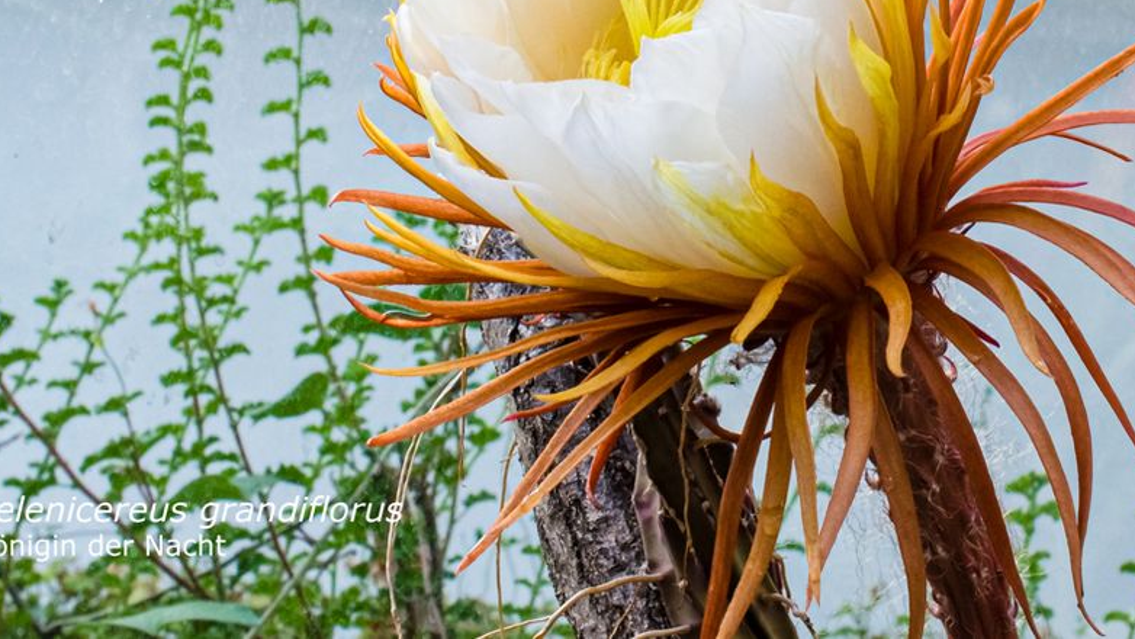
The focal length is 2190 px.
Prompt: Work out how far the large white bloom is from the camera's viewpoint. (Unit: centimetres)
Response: Maybe 63.8 centimeters.

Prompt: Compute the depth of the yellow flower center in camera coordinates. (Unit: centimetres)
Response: Close to 64.1 centimeters.

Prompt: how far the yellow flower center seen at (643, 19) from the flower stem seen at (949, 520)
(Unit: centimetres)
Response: 17.4 centimeters

